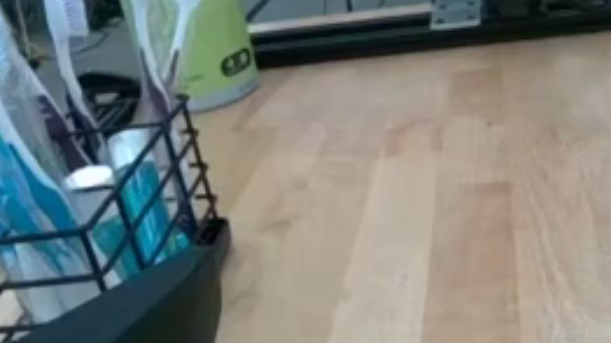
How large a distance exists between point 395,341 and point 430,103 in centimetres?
29.3

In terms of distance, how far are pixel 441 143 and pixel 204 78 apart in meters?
0.243

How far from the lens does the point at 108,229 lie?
0.354m

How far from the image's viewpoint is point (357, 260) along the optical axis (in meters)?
0.438

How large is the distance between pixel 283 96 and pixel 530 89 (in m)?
0.227

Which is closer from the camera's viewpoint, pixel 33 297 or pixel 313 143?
pixel 33 297

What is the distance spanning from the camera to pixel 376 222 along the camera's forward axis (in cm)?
46.9

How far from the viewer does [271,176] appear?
55.6 centimetres

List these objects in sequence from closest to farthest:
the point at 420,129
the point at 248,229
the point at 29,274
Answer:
the point at 29,274 < the point at 248,229 < the point at 420,129

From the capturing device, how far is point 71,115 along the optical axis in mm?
418

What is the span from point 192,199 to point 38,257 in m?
0.135

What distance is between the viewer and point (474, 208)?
458mm

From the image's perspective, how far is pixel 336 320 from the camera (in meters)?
0.390

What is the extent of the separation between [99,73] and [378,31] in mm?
283

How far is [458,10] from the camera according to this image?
0.760 m

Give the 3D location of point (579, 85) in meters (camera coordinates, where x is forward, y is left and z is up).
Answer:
(0.591, -0.222, 0.070)

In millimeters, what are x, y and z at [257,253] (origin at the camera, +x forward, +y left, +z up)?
(466, 28, -49)

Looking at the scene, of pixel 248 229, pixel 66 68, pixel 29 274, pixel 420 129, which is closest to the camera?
pixel 29 274

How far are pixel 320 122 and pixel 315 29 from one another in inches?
8.42

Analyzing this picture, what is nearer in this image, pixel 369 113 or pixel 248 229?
pixel 248 229

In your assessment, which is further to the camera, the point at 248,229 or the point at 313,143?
the point at 313,143

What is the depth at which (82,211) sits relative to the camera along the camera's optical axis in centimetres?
34.7

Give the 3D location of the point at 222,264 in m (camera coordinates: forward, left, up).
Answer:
(0.461, 0.048, -0.055)
